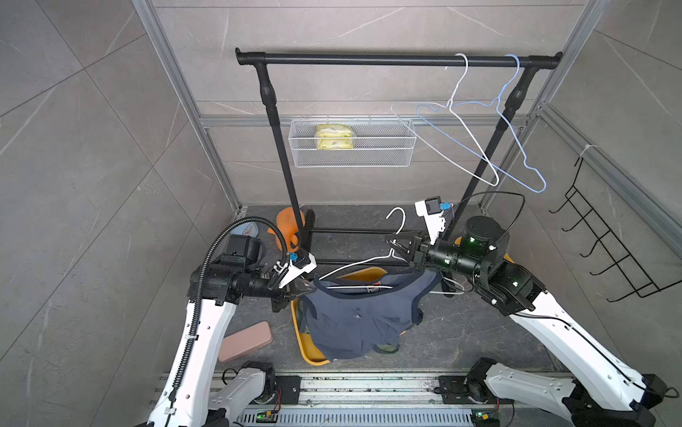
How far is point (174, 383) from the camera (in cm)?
37.6
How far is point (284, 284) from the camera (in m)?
0.55
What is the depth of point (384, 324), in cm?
74.1
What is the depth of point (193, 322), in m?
0.41
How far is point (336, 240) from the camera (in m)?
1.10
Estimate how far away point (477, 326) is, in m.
0.88
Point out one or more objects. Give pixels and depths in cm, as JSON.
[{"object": "plain green tank top", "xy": [388, 347], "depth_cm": 76.5}, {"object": "white wire basket", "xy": [327, 142], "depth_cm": 87.9}, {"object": "pink rectangular case", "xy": [233, 345], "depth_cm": 83.9}, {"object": "yellow item in basket", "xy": [330, 137], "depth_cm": 88.7}, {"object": "black clothes rack", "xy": [515, 98], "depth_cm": 57.7}, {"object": "metal base rail", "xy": [324, 401], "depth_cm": 74.6}]
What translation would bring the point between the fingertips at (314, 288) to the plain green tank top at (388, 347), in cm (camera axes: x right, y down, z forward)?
20.1, 20.5, 12.9
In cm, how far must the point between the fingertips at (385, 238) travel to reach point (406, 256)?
6.1
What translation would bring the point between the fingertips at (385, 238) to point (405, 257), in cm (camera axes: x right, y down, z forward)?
3.8, 4.0, -3.0
